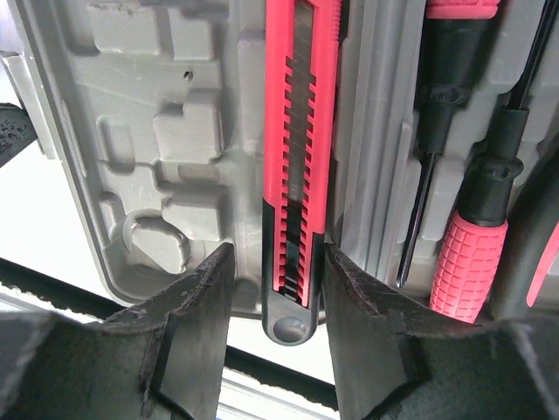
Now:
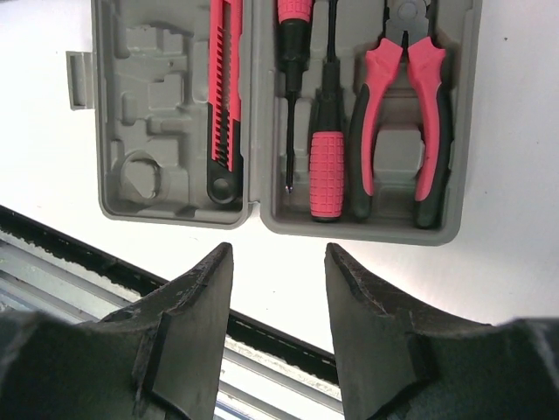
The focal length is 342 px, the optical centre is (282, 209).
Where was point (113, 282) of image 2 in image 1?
hidden
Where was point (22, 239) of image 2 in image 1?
out of view
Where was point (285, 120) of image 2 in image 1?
[414, 200]
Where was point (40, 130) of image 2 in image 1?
out of view
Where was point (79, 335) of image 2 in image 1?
on the gripper
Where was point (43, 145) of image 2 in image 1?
out of view
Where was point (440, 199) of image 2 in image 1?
out of view
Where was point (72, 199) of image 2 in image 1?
[46, 252]
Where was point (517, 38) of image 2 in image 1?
out of view
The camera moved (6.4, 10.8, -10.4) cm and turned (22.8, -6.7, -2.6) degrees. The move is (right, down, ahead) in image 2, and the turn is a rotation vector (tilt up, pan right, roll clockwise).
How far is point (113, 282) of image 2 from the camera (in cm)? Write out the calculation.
Same point in image 1: hidden, so can't triangulate
Estimated depth ~ 29.4 cm
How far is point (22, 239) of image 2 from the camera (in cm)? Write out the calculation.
Same point in image 1: out of view, so can't triangulate
Estimated depth ~ 31.6 cm
